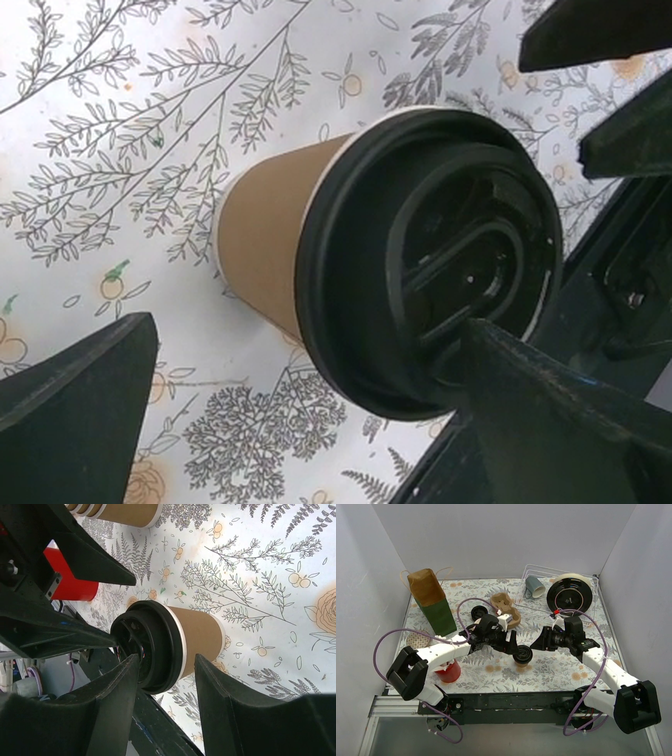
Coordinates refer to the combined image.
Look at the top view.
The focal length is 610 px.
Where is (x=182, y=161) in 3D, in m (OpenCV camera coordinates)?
(-0.058, -0.034, 0.227)

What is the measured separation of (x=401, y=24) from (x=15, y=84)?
0.167 m

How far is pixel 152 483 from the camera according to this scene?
0.765ft

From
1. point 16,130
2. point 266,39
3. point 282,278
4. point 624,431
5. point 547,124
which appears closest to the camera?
point 624,431

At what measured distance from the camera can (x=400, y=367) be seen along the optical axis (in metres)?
0.149

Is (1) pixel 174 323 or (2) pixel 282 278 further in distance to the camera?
(1) pixel 174 323

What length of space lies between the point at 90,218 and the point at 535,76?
0.242 m

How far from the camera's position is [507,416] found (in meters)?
0.116

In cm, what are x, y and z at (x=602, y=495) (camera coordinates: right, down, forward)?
(3.4, 3.2, 7.9)

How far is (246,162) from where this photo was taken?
24.1 centimetres

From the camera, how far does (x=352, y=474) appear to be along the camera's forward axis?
289 millimetres

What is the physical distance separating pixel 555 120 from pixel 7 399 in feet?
1.058

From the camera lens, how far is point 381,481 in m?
0.299

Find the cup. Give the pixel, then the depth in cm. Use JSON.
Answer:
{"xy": [271, 253], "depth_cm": 17.0}

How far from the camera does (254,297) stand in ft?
0.650

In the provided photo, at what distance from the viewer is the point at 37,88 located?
7.74 inches

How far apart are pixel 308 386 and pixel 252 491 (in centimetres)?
5.1

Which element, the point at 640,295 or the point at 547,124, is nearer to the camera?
the point at 547,124
